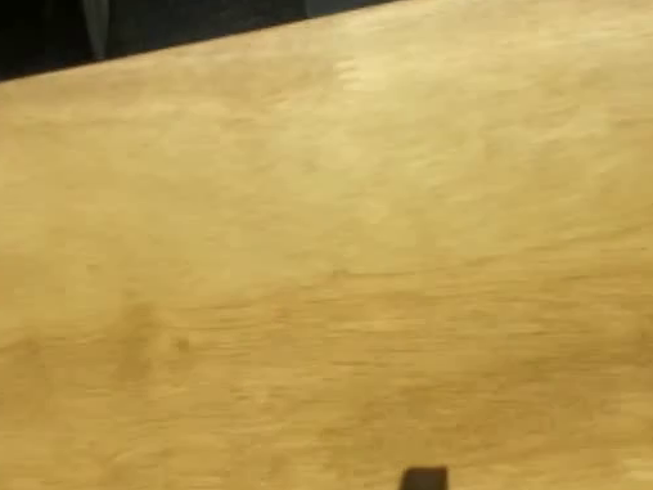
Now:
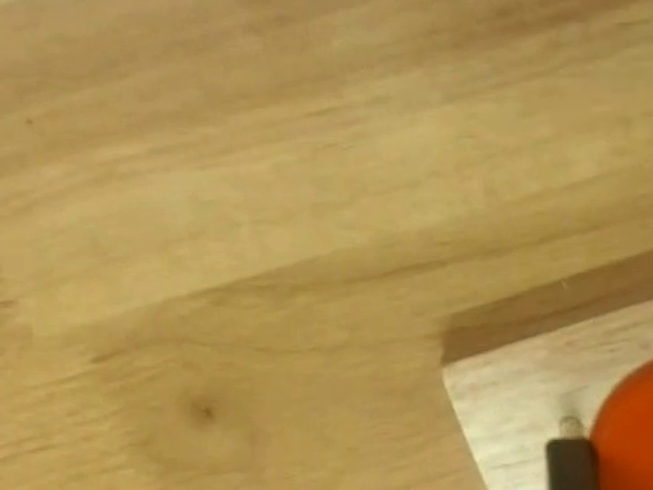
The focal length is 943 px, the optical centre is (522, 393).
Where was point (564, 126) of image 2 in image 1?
out of view
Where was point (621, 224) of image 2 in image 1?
out of view
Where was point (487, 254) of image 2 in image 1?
out of view
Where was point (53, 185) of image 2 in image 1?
out of view
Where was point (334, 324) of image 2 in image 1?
out of view
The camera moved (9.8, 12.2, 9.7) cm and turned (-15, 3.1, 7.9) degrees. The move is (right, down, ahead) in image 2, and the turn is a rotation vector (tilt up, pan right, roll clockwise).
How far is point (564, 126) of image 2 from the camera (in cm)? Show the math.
Match in image 1: out of view, so can't triangulate
Depth by eye ≈ 22.8 cm
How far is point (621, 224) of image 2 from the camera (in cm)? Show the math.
Match in image 1: out of view, so can't triangulate
Depth by eye ≈ 23.8 cm
